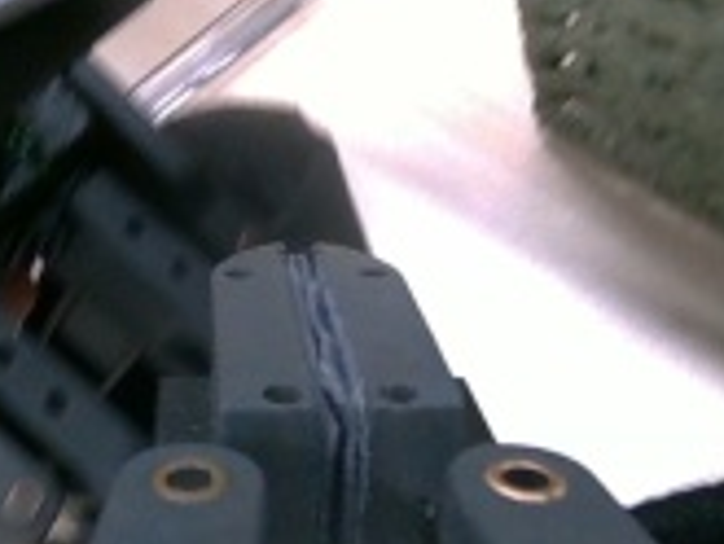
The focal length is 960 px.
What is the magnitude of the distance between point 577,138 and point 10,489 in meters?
0.139

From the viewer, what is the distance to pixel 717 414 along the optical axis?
0.572ft

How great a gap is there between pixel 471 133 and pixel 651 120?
0.048 meters

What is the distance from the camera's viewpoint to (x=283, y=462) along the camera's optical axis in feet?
0.259

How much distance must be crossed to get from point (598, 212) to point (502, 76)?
48 millimetres

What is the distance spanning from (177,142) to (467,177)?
3.05 inches

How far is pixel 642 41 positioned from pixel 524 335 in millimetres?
58

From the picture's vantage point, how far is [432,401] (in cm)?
8.0

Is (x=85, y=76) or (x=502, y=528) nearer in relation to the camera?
(x=502, y=528)

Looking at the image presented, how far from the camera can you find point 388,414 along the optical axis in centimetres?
7.9

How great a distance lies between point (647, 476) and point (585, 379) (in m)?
0.021

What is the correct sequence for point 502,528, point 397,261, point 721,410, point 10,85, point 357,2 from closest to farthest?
point 502,528
point 10,85
point 721,410
point 397,261
point 357,2

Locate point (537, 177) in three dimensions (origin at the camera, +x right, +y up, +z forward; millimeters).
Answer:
(37, 20, 214)

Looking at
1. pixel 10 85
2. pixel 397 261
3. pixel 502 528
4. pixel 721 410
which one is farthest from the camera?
pixel 397 261

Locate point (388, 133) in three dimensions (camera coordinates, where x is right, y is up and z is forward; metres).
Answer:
(0.006, 0.033, 0.234)

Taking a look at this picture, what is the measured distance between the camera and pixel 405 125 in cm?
23.4

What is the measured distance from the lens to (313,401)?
80 mm

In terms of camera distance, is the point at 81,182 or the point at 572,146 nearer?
the point at 81,182

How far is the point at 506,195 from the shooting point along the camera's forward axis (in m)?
0.213

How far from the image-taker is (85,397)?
0.132m

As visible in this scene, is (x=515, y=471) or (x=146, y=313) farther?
(x=146, y=313)

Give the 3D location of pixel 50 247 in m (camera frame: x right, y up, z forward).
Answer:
(-0.050, 0.004, 0.147)

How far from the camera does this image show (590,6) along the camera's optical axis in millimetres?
179
